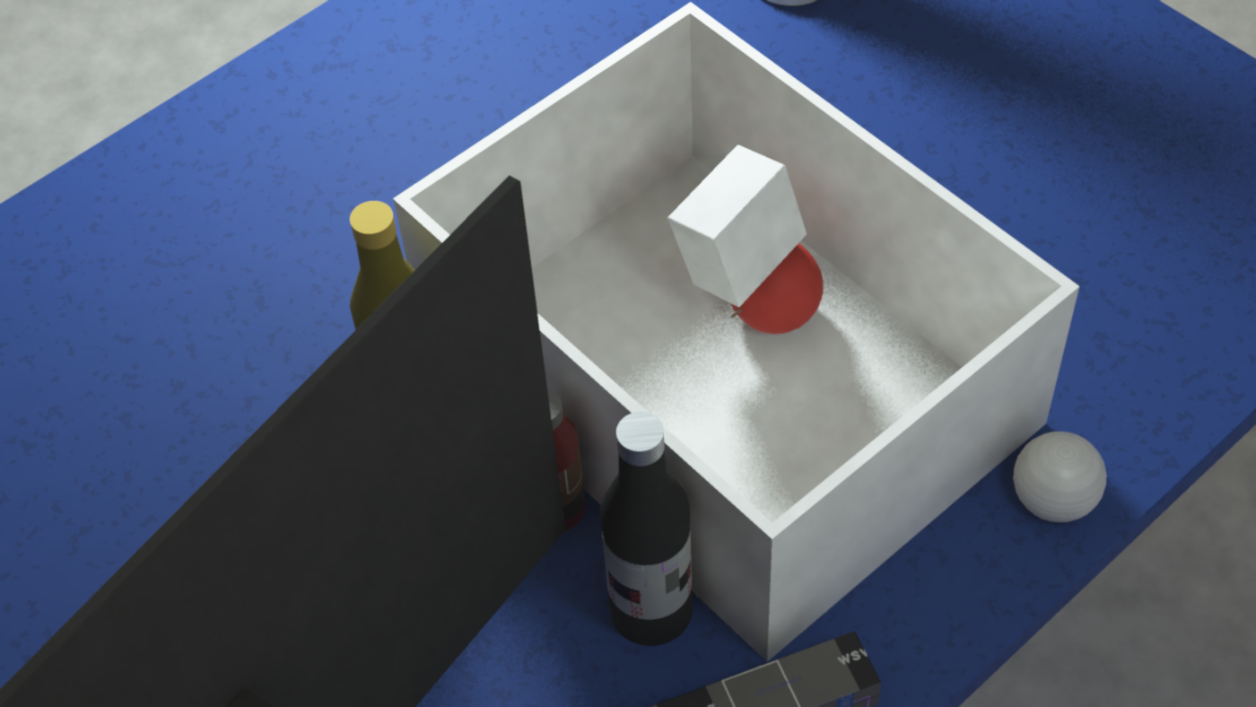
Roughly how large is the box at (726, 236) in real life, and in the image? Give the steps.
Physical span ≈ 10.8 cm
Edge pixels: (690, 275), (787, 174)
Span in pixels = √((787 − 690)² + (275 − 174)²) = 140 px
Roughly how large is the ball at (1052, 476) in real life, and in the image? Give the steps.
Physical span ≈ 6.5 cm
Edge pixels: (1014, 476), (1105, 476)
Span in pixels = 1105 − 1014 = 91 px
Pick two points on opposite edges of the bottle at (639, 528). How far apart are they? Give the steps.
Physical span ≈ 5.8 cm
Edge pixels: (602, 530), (689, 527)
Span in pixels = √((689 − 602)² + (530 − 527)²) = 87 px
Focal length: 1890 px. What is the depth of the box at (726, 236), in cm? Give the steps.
Distance = focal length × physical span / span in pixels = 1890 × 10.8 / 140 = 145.8 cm
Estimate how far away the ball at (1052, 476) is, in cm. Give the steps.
Distance = focal length × physical span / span in pixels = 1890 × 6.5 / 91 = 135.0 cm
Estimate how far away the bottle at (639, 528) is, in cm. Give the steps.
Distance = focal length × physical span / span in pixels = 1890 × 5.8 / 87 = 126.0 cm
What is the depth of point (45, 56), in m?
2.64
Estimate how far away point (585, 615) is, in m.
1.38
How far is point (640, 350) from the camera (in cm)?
151.4
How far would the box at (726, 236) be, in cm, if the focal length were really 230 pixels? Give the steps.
Distance = focal length × physical span / span in pixels = 230 × 10.8 / 140 = 17.7 cm
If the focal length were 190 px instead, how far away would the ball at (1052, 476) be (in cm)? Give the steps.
Distance = focal length × physical span / span in pixels = 190 × 6.5 / 91 = 13.6 cm
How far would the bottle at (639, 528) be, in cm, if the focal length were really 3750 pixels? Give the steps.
Distance = focal length × physical span / span in pixels = 3750 × 5.8 / 87 = 250.0 cm
